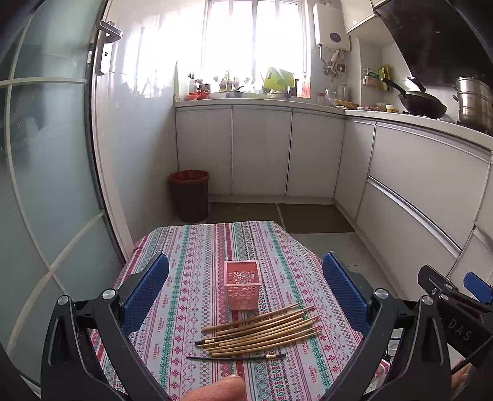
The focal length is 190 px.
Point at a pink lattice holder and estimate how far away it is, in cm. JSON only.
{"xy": [242, 274], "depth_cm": 42.6}
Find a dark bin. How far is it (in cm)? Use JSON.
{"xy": [189, 185], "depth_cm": 109.6}
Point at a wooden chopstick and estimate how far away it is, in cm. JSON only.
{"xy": [269, 313], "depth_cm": 38.6}
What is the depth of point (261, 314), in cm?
38.3
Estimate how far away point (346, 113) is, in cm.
109.2
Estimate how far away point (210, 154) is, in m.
1.297
